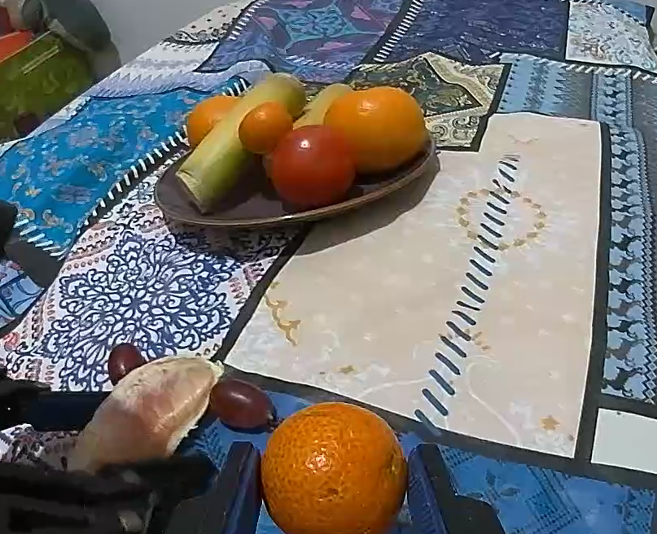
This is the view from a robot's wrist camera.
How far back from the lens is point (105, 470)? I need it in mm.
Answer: 147 millimeters
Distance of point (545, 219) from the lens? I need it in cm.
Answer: 27.4 centimeters
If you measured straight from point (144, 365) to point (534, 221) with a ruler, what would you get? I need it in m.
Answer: 0.223 meters
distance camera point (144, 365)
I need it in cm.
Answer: 21.7 centimeters
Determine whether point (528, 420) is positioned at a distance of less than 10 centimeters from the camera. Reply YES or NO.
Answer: NO
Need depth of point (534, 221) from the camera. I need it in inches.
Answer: 10.8 inches
